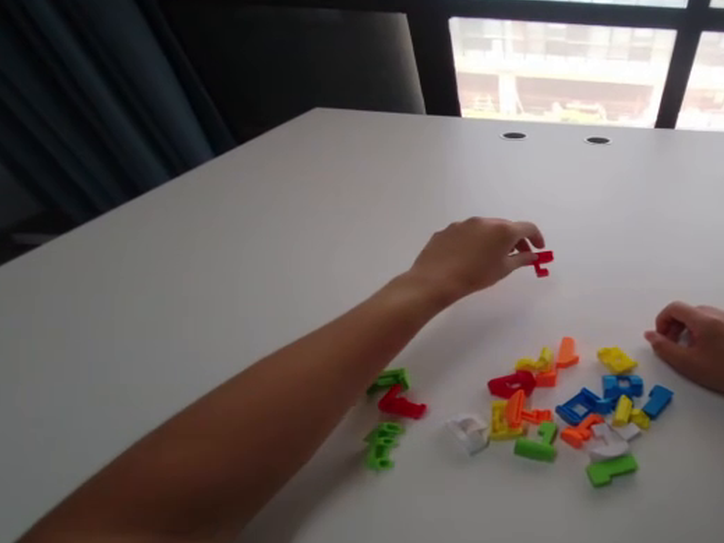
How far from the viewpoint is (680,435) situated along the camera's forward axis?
0.920 ft

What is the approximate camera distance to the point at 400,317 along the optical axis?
1.144ft

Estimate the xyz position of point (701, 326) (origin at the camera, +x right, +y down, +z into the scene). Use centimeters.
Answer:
(27.4, 6.4, 29.9)

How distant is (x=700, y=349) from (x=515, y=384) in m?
0.171

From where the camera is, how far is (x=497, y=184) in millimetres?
1383

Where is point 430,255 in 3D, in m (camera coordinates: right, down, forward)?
(0.056, -0.019, 0.407)

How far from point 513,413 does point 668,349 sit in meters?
0.161

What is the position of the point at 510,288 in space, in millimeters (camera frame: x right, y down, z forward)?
(152, 26, 474)

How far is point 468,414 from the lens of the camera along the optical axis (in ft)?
1.162

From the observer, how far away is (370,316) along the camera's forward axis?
13.53 inches

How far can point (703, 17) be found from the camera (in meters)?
1.010

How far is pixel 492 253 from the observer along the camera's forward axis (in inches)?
15.17

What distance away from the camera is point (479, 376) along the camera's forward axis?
15.55 inches

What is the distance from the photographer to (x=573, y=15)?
1.210 metres
